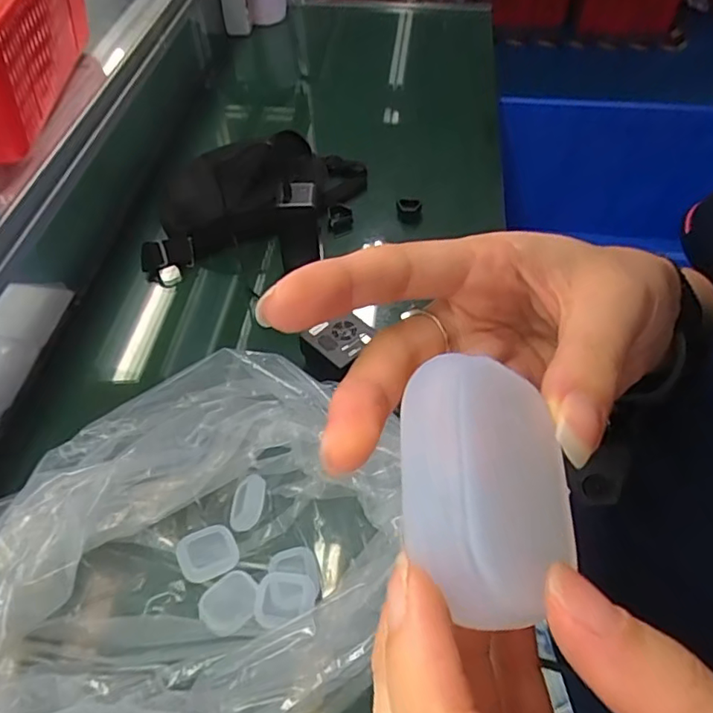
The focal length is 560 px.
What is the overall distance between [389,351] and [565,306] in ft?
0.183

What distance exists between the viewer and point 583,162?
123.8cm

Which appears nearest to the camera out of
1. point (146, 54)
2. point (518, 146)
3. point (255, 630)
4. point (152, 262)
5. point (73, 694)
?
point (73, 694)

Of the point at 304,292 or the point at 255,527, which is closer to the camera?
the point at 304,292

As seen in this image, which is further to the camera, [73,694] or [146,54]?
[146,54]

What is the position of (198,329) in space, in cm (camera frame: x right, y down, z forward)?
(-29.8, -5.1, 105.8)

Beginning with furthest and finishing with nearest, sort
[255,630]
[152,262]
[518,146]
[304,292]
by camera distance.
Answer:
[518,146], [152,262], [255,630], [304,292]

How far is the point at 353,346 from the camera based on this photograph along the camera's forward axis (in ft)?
2.216

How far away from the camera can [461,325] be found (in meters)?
0.172

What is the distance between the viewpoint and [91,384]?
106.0cm

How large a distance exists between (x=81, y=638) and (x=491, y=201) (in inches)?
35.92

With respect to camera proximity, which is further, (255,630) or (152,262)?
(152,262)

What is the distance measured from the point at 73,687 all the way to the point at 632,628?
0.488 m

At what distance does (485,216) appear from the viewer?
1063 mm

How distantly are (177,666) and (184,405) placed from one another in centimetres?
23.4

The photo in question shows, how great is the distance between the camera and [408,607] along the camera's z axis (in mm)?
93

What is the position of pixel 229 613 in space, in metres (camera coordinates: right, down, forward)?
(-0.119, 0.241, 0.526)

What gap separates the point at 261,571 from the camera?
0.556 metres

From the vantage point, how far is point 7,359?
0.715 m

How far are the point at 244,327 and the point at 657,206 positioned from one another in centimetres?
97.3

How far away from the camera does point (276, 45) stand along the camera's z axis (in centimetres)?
134.0

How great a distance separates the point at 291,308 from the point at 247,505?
0.495 metres

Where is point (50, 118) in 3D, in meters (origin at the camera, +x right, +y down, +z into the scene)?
(-0.267, -0.208, 0.491)
